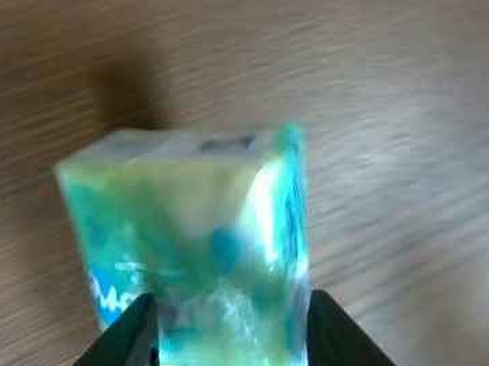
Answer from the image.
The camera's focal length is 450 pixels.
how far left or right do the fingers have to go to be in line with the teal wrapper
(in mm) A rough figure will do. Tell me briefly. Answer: 9 mm to the left, roughly.
